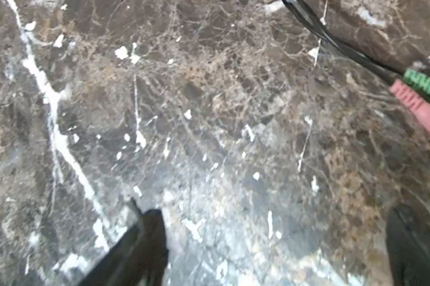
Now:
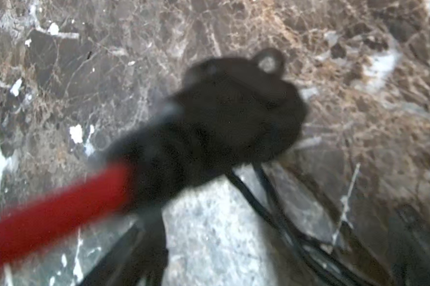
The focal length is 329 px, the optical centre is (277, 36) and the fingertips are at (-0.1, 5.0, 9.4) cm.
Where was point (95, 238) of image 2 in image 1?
[152, 112]
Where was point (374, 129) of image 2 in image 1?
out of view
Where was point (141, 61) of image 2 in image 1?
out of view
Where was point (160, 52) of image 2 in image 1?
out of view
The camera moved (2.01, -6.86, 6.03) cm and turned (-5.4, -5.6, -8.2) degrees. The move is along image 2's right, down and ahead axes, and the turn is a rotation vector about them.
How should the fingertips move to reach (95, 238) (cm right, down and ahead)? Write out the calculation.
Same point in image 1: (152, 112)
Lens distortion: small
Without the rotation = (152, 112) rotated by (5.4, 5.6, 8.2) degrees = (182, 63)
Shift in y = 63 - 238 = -175 px
Pixels from centre = 63 - 36 = 27 px
Depth = (focal length * move down - pixels from centre * move ahead) / shift = (329 * (-6.86) - 27 * 6.03) / (-175) = (-2256.94 - 162.81) / (-175) = -2419.75 / (-175) = 13.8 cm
Right of the camera ≈ -7.7 cm
Down from the camera ≈ 8.0 cm
From the fingertips = (right, down, depth) - fingertips = (-7.7, 8.0, 13.8) - (-0.1, 5.0, 9.4) = (-7.6, 3.0, 4.4) cm
Would the fingertips close on that exact spot? no
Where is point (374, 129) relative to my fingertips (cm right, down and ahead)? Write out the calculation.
Same point in image 1: out of view, so can't triangulate
Depth by eye ≈ 10.7 cm
Right of the camera ≈ 3.1 cm
Down from the camera ≈ 2.8 cm
From the fingertips = (right, down, depth) - fingertips = (3.1, 2.8, 10.7) - (-0.1, 5.0, 9.4) = (3.2, -2.2, 1.3) cm
Would the fingertips close on that exact spot? no
